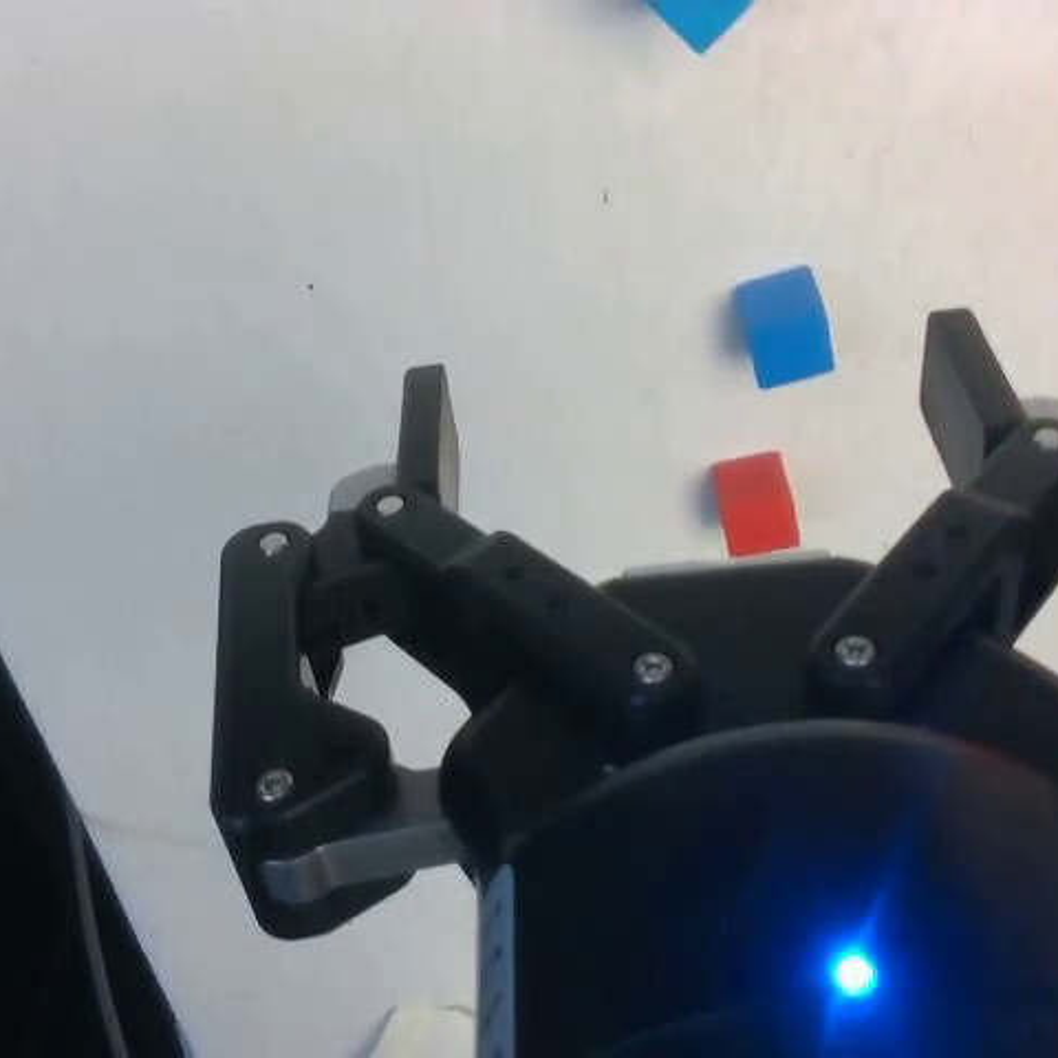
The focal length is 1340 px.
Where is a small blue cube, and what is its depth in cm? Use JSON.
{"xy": [781, 309], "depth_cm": 48.6}
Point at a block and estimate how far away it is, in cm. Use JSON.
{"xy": [750, 490], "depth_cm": 54.1}
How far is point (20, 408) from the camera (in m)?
0.54
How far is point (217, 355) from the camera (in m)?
0.52
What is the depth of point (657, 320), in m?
0.51
